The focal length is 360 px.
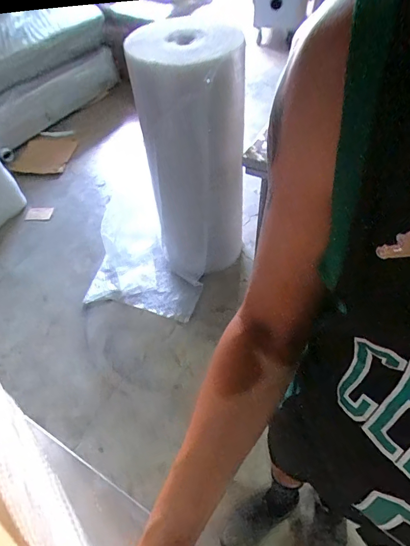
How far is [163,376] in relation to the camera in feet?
5.325

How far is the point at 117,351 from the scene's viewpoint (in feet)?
5.348

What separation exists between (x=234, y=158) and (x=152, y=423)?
1156 mm

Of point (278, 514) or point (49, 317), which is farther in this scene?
point (49, 317)

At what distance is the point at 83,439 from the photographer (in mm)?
1442

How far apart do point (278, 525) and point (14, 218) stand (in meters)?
2.112

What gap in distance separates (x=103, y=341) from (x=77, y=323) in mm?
178

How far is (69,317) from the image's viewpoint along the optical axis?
69.30 inches

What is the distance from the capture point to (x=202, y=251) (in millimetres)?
1657

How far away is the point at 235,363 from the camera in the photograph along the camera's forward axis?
40.3cm

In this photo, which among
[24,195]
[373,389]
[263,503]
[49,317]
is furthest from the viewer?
[24,195]

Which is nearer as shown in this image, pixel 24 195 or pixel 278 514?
pixel 278 514

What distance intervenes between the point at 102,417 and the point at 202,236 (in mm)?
879

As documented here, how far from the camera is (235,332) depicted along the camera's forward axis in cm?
40.9

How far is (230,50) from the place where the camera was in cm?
107.8

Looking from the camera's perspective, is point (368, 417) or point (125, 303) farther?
point (125, 303)

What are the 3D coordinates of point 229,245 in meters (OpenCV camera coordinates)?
(0.120, -0.132, 1.769)

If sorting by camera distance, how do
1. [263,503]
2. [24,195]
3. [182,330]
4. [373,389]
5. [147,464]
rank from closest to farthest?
[373,389] < [263,503] < [147,464] < [182,330] < [24,195]

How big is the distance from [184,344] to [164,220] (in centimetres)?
56.3

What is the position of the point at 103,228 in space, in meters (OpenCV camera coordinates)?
(-0.519, -0.229, 1.857)

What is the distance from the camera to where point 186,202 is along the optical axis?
142.6 centimetres

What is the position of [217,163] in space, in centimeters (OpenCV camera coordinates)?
(4.8, -40.6, 135.5)

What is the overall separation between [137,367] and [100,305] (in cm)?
39.3
